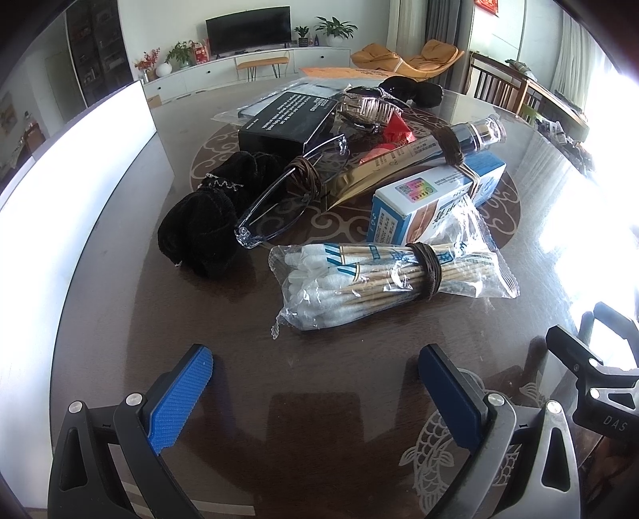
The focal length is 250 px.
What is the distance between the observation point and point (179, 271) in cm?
14.1

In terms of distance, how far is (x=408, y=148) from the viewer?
0.129m

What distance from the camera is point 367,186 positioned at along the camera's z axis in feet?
0.475

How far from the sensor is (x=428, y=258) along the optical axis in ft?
0.347

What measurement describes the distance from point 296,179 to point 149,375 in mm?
146

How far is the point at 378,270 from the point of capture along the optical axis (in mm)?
99

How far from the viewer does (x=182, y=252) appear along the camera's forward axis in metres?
0.120

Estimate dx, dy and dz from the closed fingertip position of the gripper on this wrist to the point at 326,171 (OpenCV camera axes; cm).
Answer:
(1.1, -11.9, 5.4)

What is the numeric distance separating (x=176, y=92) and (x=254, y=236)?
3068 millimetres

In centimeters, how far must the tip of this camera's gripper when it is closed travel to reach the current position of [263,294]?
3.7

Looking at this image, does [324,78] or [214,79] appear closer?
[324,78]

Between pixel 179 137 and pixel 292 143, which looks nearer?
pixel 292 143

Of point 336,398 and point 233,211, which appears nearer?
point 336,398

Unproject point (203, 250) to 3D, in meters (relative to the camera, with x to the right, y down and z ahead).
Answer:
(-0.055, -0.013, 0.114)

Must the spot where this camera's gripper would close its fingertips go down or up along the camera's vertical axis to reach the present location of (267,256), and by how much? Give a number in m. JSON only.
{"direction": "up", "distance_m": 0.047}

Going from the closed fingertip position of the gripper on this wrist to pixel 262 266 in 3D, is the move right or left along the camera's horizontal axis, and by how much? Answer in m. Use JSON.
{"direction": "left", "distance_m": 0.029}

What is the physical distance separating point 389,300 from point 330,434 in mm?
66

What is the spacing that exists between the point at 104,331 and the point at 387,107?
0.320 metres

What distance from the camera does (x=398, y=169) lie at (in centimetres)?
13.2

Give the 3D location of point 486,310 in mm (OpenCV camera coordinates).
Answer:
(106, 20, 122)

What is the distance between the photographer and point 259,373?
10.9 centimetres

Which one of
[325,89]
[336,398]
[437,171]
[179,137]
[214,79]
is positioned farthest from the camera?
[214,79]

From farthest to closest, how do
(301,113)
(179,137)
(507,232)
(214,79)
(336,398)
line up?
(214,79), (179,137), (301,113), (507,232), (336,398)

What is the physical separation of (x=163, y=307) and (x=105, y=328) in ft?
0.173

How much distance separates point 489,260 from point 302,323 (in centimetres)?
10.7

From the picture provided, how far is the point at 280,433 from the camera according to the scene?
94mm

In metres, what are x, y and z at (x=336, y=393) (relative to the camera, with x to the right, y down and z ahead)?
(0.011, 0.053, 0.104)
